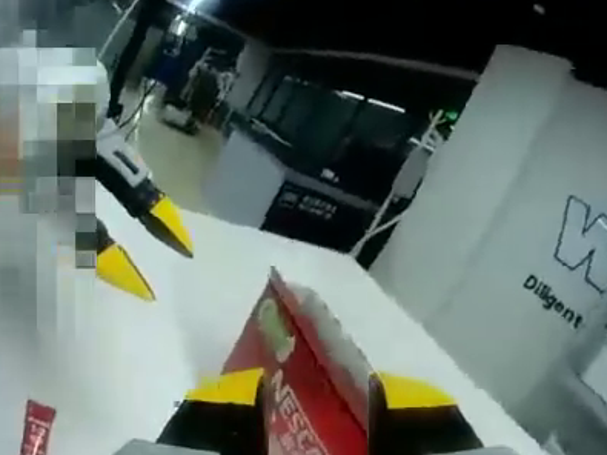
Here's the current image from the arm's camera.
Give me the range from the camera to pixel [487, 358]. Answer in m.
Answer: 1.95 m
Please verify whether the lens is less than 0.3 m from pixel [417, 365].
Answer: No
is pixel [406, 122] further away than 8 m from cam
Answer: No
